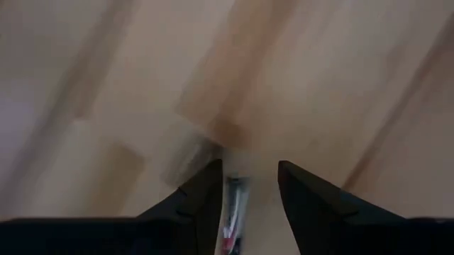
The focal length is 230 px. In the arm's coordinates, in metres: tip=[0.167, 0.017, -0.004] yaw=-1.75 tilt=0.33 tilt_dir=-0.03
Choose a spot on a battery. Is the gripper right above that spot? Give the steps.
Battery: at (233, 205)
Where the gripper would land: (249, 167)
Gap right in the image ≈ -0.009 m
Gap up in the image ≈ -0.019 m
Image right, in the arm's axes = (cos(yaw), sin(yaw)) = (cos(-1.75), sin(-1.75)) = (-0.178, -0.984)
Image up, in the arm's axes = (-sin(yaw), cos(yaw)) = (0.984, -0.178)
Move = gap right * image right + gap up * image up = -0.009 * (-0.178, -0.984) + (-0.019) * (0.984, -0.178) = (-0.017, 0.012) m
New position = tip + move = (0.167, 0.017) + (-0.017, 0.012) = (0.150, 0.029) m
Distance to move = sqrt((-0.017)^2 + 0.012^2) = 0.021 m
Lined up (within 0.02 m)? 0.021 >= 0.02, so no
